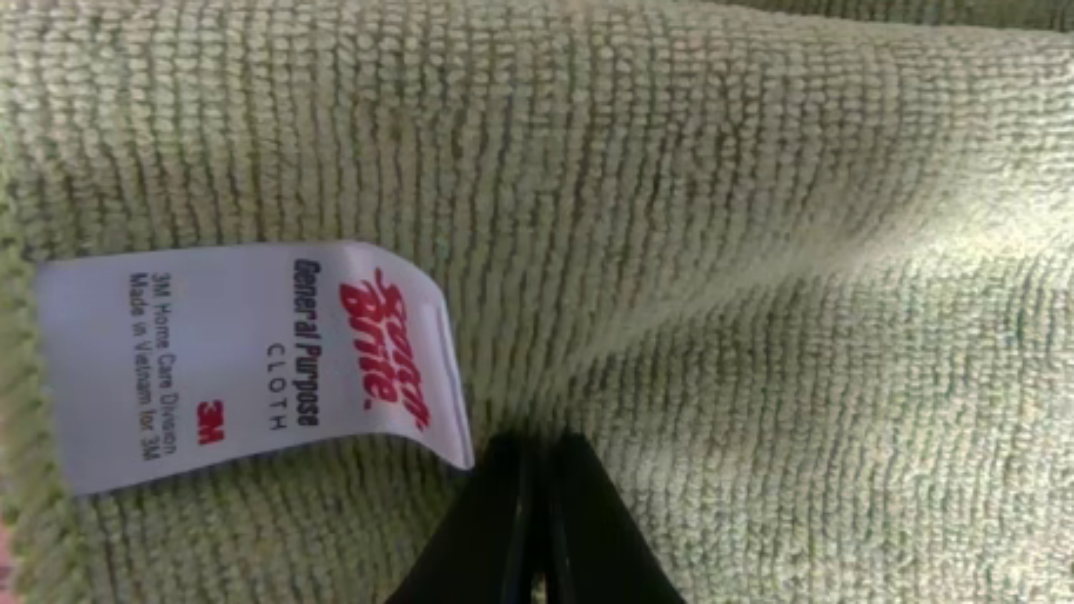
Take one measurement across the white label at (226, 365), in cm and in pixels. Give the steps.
True size ~ 4.2 cm
Opposite edges: (44, 378), (454, 349)
Apparent size = sqrt((454 - 44)**2 + (378 - 349)**2) = 411 px
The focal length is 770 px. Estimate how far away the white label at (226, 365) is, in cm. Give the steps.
Distance = focal length * true size / apparent size = 770 * 4.2 / 411 = 7.9 cm
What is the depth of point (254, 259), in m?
0.08
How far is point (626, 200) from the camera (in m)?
0.08
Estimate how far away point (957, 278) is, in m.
0.10
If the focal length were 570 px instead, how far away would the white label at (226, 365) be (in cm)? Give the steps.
Distance = focal length * true size / apparent size = 570 * 4.2 / 411 = 5.8 cm
